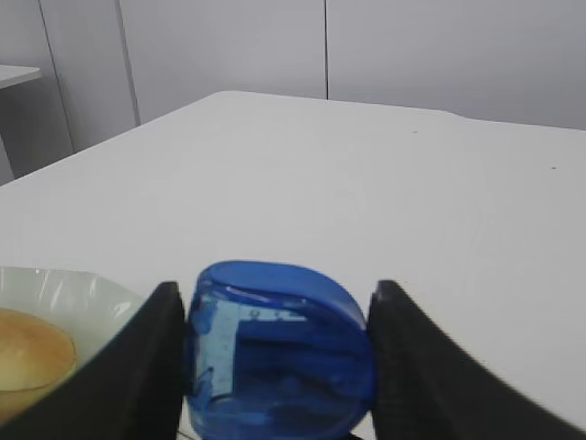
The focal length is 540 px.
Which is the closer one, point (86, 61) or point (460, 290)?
point (460, 290)

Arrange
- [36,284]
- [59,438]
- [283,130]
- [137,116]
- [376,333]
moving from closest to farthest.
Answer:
[59,438] < [376,333] < [36,284] < [283,130] < [137,116]

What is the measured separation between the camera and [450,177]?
57.9cm

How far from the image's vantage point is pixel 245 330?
0.102m

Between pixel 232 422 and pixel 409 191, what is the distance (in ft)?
1.569

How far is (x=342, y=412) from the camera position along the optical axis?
105 millimetres

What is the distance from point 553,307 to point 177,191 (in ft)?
1.278

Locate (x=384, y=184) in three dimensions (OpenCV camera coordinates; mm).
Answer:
(98, -38, 576)

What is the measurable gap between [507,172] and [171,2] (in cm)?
73.7

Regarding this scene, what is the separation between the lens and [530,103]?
31.20 inches

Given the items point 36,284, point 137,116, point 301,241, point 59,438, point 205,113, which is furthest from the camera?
point 137,116

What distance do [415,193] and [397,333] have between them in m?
0.473

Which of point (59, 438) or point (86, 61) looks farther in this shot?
point (86, 61)

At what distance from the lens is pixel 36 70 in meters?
1.380

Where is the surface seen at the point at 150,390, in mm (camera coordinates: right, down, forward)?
(-22, 26, 83)

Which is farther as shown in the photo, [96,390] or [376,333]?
[376,333]

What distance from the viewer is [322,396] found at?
0.104 metres

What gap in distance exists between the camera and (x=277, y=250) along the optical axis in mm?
475

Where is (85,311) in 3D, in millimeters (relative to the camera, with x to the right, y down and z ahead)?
(-137, 60, 358)

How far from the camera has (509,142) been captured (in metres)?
0.650

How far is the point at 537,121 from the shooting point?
800 millimetres

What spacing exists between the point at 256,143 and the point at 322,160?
11.9 centimetres

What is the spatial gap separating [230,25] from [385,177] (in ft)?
1.772
